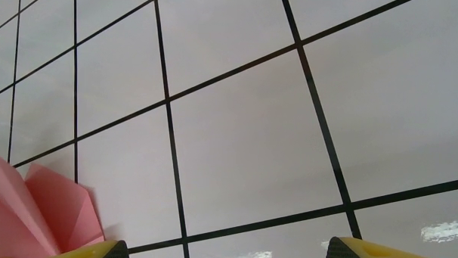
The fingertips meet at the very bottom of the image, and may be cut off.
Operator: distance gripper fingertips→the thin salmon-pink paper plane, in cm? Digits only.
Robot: 20.5
